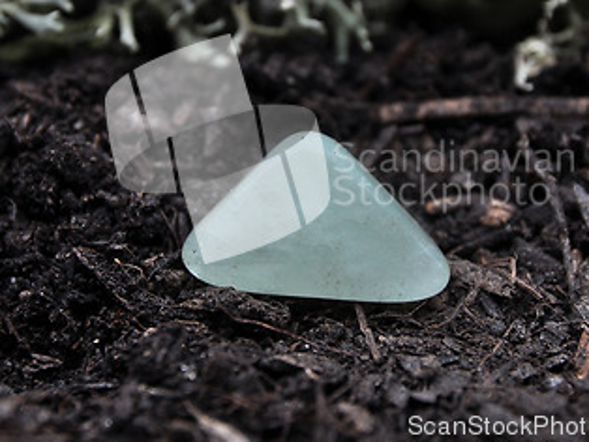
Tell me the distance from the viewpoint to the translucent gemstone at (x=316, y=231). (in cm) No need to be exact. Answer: Close to 11 centimetres.
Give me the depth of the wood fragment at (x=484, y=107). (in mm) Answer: Around 133 millimetres.
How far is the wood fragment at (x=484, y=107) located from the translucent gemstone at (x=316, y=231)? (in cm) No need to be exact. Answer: It's about 3 centimetres.
